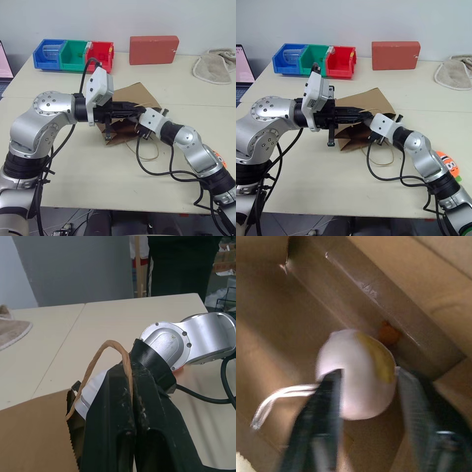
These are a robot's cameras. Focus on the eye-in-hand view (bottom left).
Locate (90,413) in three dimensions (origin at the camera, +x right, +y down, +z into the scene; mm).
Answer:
(-9, 20, 65)

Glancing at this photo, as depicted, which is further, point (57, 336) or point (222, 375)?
point (57, 336)

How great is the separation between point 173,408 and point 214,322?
18.9 cm

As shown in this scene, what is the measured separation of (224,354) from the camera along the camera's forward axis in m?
0.227

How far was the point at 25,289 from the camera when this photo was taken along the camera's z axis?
0.905 metres

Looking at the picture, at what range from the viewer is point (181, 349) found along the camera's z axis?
0.668 ft

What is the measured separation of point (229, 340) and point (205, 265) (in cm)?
82.6

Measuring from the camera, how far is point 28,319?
0.642 m

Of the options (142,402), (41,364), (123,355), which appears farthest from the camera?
(41,364)

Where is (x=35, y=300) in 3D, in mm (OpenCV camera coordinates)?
(-421, -273, 974)

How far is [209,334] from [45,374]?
12.70 inches

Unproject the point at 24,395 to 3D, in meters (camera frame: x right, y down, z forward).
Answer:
(-0.178, 0.079, 0.361)

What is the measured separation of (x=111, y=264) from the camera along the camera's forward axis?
92.1cm

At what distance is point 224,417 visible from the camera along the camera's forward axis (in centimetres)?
28.0

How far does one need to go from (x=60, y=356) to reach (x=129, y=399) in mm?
407

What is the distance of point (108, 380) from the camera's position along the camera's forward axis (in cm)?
7.1

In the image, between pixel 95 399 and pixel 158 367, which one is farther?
pixel 158 367

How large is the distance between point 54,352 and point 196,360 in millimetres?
347

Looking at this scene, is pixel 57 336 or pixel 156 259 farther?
pixel 156 259

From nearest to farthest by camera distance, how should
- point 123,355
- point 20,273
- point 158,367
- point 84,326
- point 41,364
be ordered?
point 123,355
point 158,367
point 41,364
point 84,326
point 20,273

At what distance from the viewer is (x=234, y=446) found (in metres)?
0.248

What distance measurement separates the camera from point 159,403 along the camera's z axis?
6.4cm

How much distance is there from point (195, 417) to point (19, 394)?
0.314 m
